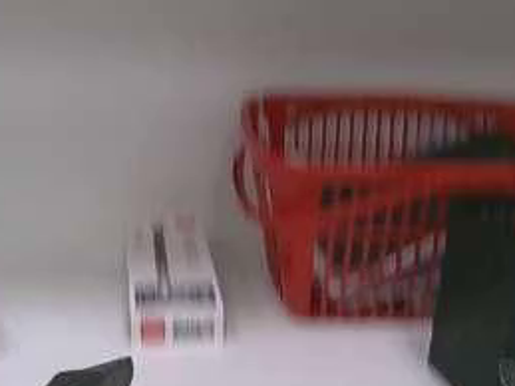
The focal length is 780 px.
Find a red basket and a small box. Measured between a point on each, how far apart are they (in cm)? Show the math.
Red basket: at (420, 199), depth ≈ 46.2 cm
Small box: at (177, 283), depth ≈ 50.1 cm
Offset in the image plane ≈ 15.9 cm
Depth offset = 50.1 − 46.2 = 3.9 cm
Straight-line distance = √(offset in the image plane² + depth offset²) = √(15.9² + 3.9²) = 16.4 cm
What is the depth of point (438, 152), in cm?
61.7
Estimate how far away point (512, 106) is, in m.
0.62
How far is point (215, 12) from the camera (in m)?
0.58
